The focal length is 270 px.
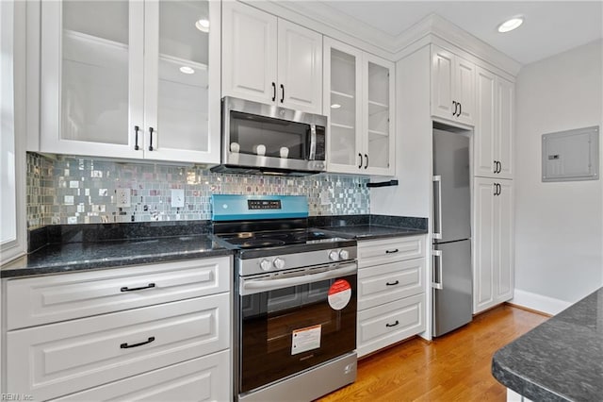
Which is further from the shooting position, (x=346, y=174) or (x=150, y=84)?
(x=346, y=174)

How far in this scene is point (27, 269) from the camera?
1020 millimetres

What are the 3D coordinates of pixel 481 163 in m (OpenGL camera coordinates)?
(1.79, 0.37, -2.66)

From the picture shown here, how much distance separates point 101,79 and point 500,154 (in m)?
3.50

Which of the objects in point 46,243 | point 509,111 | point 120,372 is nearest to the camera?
point 120,372

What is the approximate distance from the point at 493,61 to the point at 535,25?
17.9 inches

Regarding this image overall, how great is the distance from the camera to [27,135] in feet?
4.11

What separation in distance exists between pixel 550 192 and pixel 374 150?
2.00 m

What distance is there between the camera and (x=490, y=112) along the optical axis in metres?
2.76

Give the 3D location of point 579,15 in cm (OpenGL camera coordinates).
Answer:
(225, 150, -217)

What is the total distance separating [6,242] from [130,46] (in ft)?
3.64

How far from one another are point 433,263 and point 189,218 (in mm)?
2007

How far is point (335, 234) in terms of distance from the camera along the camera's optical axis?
201 cm

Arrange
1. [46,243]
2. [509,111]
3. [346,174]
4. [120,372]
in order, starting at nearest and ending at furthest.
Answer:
[120,372] → [46,243] → [346,174] → [509,111]

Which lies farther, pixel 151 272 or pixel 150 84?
pixel 150 84

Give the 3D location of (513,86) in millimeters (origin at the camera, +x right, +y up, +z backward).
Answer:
(2390, 1293, -3035)

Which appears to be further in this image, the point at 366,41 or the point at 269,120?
the point at 366,41

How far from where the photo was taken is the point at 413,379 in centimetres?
182

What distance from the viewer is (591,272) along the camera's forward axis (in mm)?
2539

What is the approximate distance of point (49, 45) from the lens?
1295 mm

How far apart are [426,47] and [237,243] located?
220 cm

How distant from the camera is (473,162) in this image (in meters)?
2.58

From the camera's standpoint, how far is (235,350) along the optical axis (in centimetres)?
144
